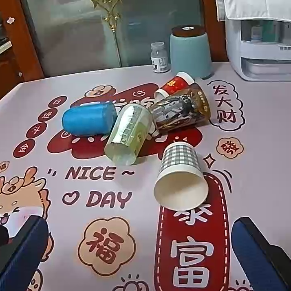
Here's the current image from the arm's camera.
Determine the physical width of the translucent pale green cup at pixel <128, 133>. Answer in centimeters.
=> Just about 5.8 centimeters.
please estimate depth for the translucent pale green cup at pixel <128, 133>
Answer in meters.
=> Somewhere near 0.415 meters.
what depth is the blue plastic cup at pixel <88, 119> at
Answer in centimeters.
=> About 48.0 centimeters from the camera.
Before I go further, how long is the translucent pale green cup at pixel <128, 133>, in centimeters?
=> Somewhere around 11.8 centimeters.
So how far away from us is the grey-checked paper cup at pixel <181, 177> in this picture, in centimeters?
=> That's 32.5 centimeters.
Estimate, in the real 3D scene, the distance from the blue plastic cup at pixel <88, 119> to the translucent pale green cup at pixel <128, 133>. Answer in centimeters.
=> roughly 10.9 centimeters
